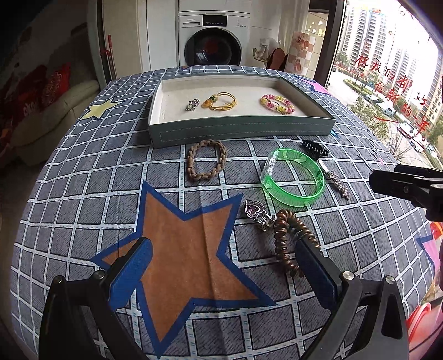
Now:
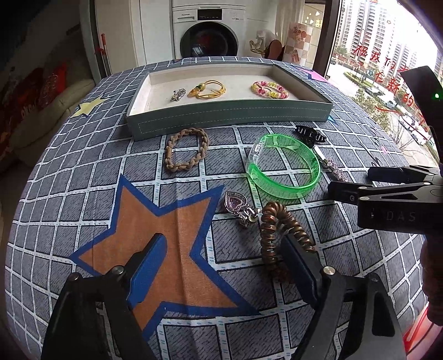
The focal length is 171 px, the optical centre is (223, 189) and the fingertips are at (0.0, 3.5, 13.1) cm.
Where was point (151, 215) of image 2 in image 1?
[178, 220]
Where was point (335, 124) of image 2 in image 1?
[337, 138]
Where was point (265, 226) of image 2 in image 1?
[278, 229]
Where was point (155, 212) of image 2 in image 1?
[181, 217]
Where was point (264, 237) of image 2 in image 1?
[277, 238]
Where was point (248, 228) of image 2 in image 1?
[265, 232]
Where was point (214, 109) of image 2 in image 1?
[230, 123]
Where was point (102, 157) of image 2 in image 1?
[121, 162]
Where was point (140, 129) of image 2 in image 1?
[161, 137]
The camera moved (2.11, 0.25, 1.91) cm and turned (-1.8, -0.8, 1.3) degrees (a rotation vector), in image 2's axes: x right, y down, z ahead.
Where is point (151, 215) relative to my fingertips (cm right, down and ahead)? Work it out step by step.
In image 1: (178, 220)
Lens distortion: too large to triangulate
Estimated depth ≈ 13.1 cm
Right of the camera ≈ -5.9 cm
Down from the camera ≈ 2.2 cm
Offset = (right, down, depth) - fingertips = (-5.9, 2.2, 13.1) - (0.0, 3.5, 13.1) = (-5.9, -1.3, 0.0) cm
Between the fingers? no
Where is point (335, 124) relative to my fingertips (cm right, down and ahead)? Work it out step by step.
In image 1: (337, 138)
Lens distortion: too large to triangulate
Estimated depth ≈ 23.0 cm
Right of the camera ≈ 19.2 cm
Down from the camera ≈ -11.0 cm
Offset = (right, down, depth) - fingertips = (19.2, -11.0, 23.0) - (0.0, 3.5, 13.1) = (19.2, -14.5, 9.9) cm
Between the fingers? no
